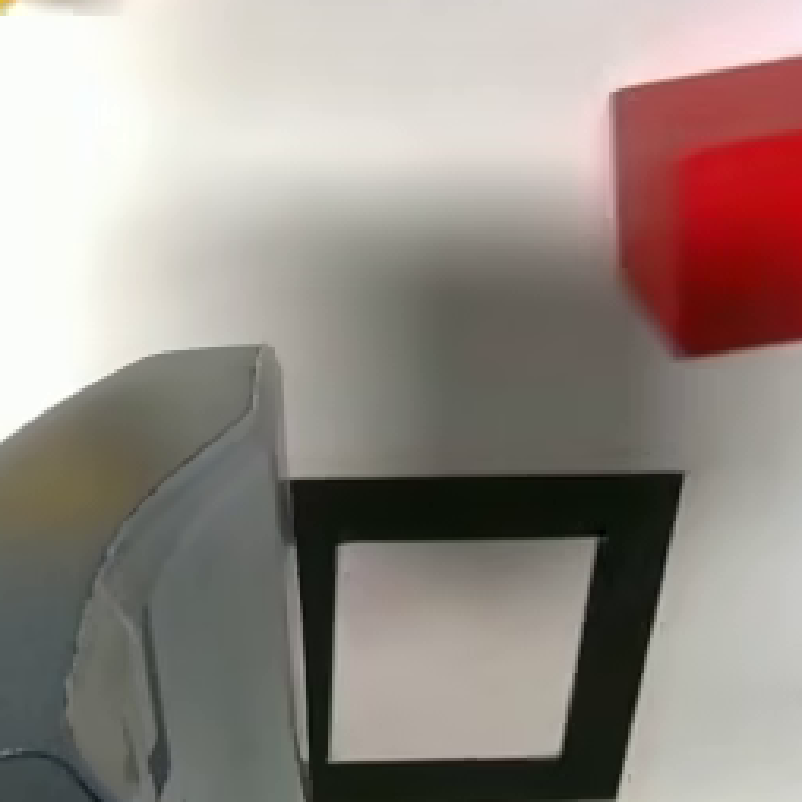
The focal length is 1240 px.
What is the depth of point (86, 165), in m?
0.241
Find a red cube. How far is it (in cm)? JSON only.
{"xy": [762, 172], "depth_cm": 20.5}
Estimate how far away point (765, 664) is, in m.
0.313
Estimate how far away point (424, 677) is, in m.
0.312
